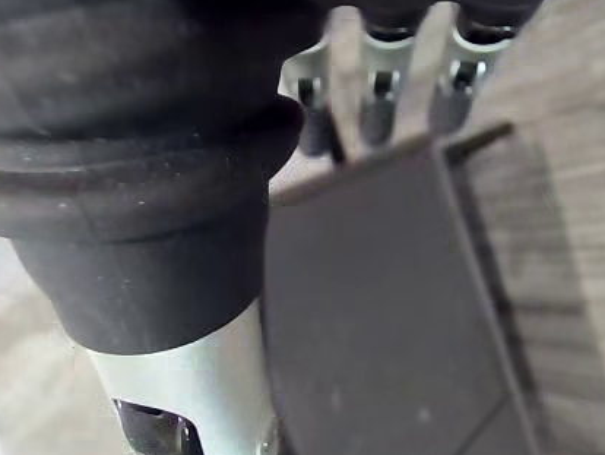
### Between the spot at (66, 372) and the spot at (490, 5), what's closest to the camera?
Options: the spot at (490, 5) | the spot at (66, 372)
the spot at (490, 5)

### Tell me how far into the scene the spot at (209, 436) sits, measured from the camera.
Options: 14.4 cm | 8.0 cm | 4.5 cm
8.0 cm

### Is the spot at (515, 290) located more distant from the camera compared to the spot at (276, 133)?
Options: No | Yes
Yes

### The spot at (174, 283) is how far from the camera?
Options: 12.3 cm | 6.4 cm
6.4 cm

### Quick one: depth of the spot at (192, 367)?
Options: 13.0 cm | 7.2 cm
7.2 cm

